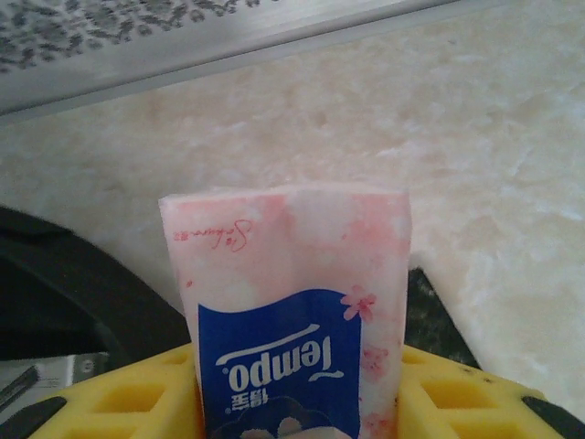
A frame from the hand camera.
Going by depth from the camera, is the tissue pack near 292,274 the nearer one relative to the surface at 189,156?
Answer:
Yes.
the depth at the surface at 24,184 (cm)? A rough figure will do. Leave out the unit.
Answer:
41
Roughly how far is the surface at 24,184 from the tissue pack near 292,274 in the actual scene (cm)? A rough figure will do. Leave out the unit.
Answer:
46
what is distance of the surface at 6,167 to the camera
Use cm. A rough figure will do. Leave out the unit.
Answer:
42
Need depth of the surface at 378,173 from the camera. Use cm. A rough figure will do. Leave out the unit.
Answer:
33
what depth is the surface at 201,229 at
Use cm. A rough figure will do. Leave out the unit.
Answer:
7
